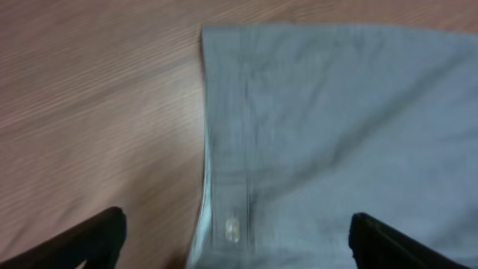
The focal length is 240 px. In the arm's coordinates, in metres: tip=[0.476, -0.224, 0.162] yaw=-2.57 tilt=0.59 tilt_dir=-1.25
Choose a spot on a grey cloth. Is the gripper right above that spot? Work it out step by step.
Grey cloth: at (342, 101)
Spot straight below the gripper: (212, 183)
Error right in the picture: about 0.153 m
Error up in the picture: about 0.098 m
Picture right, in the arm's axes = (cos(yaw), sin(yaw)) = (cos(-2.57), sin(-2.57)) = (-0.841, -0.541)
Picture up, in the arm's axes = (-sin(yaw), cos(yaw)) = (0.541, -0.841)
Move = error right * picture right + error up * picture up = 0.153 * (-0.841, -0.541) + 0.098 * (0.541, -0.841) = (-0.076, -0.165) m
New position = tip + move = (0.476, -0.224) + (-0.076, -0.165) = (0.400, -0.389) m
Distance to move = sqrt((-0.076)^2 + (-0.165)^2) = 0.182 m
Lined up (within 0.02 m)? 0.182 >= 0.02, so no
